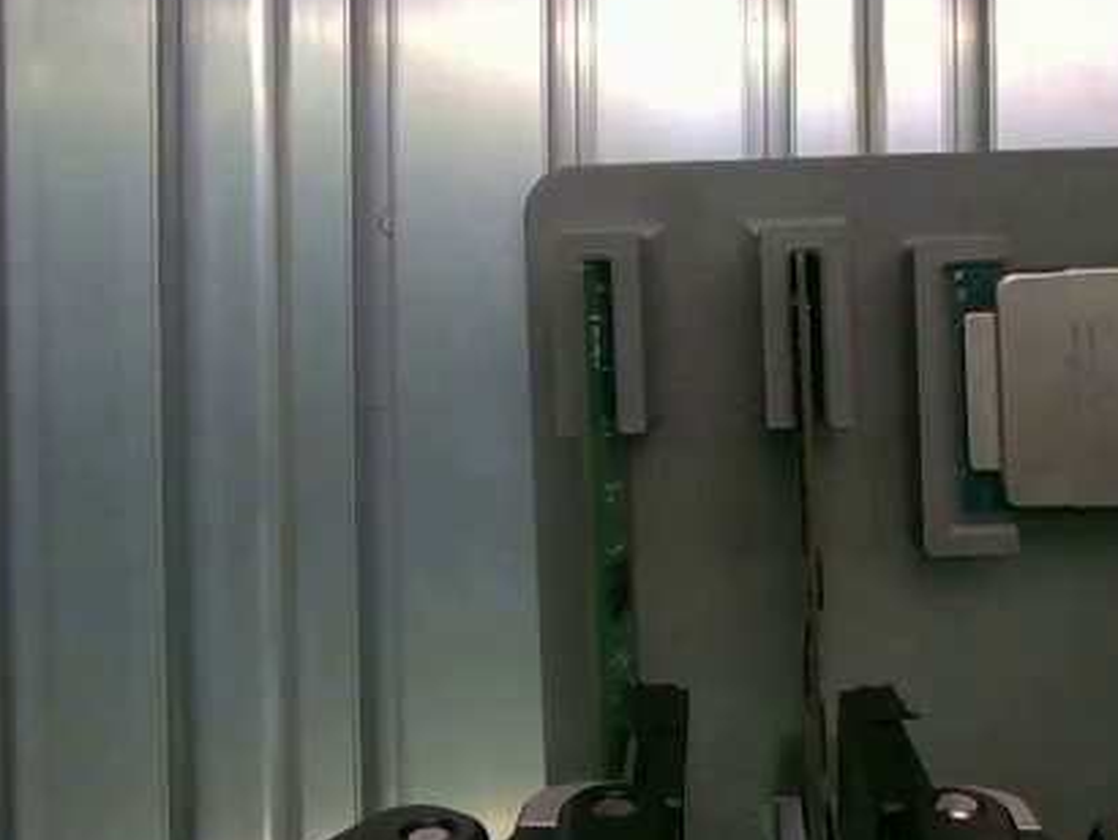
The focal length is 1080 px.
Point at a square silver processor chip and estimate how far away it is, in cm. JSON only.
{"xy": [1105, 413], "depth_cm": 19.3}
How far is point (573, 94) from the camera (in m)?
0.22
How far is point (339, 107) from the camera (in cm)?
21.5
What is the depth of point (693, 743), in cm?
20.7
